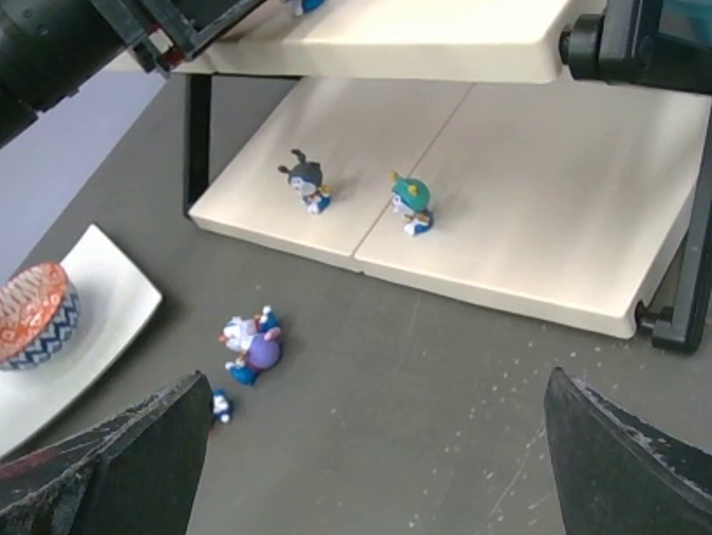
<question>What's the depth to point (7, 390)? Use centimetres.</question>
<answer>I'd estimate 67.6 cm.</answer>
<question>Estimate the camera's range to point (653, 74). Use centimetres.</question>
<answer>About 29.4 cm.</answer>
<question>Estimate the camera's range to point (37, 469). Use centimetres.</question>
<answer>About 9.2 cm.</answer>
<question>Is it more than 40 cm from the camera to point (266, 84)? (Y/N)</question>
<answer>Y</answer>
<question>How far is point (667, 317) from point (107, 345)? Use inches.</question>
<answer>Just about 19.2 in.</answer>
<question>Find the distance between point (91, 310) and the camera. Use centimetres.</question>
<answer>Around 70.0 cm.</answer>
